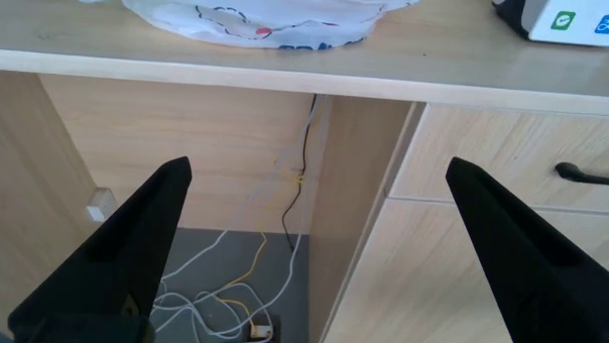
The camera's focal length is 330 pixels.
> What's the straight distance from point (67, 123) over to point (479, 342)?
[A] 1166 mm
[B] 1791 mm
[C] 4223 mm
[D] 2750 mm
[A]
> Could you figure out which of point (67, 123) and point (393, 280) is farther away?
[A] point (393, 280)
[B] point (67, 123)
[B]
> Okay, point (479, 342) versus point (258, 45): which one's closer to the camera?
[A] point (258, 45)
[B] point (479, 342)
[A]
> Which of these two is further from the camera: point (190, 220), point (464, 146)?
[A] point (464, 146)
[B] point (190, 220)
[B]
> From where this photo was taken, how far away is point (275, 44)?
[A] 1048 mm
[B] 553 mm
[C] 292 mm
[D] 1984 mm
[C]
